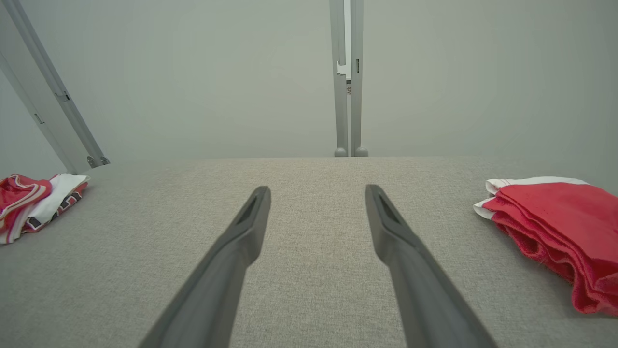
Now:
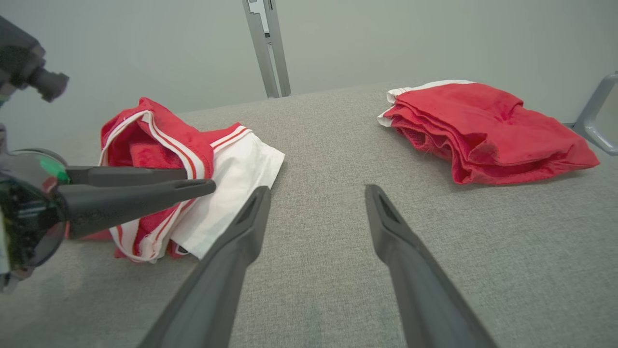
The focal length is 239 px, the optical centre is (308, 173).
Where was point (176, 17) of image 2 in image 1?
[271, 71]
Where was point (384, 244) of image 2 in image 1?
on the gripper
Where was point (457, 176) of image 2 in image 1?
[578, 302]
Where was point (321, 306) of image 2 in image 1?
out of view
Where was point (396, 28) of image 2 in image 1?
[480, 98]
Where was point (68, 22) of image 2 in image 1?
[182, 64]
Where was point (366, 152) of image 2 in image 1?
[462, 244]
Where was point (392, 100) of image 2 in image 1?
[492, 190]
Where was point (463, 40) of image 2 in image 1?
[554, 117]
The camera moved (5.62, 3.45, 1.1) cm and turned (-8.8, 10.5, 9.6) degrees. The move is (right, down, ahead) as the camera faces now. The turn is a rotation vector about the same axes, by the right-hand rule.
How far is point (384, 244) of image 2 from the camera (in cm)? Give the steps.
Same point in image 1: it moves with the camera, so can't triangulate
Estimated depth ≈ 8.3 cm
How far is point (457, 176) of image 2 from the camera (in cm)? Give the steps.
Same point in image 1: (578, 302)
Lens distortion: too large to triangulate
Estimated depth ≈ 21.1 cm
